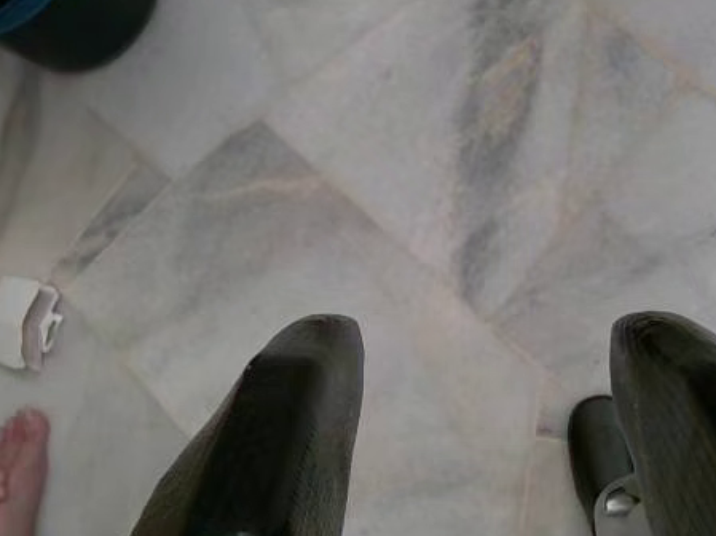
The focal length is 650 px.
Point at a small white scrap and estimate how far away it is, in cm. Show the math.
Position in the image: (21, 324)
Edge pixels: (6, 366), (37, 280)
Apparent size = sqrt((37 - 6)^2 + (366 - 280)^2) = 91 px
Actual size: about 11.2 cm
Distance from the camera = focal length * actual size / apparent size = 650 * 11.2 / 91 = 80.0 cm
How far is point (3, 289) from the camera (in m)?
0.819
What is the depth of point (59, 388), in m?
0.796
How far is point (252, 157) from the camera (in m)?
0.759
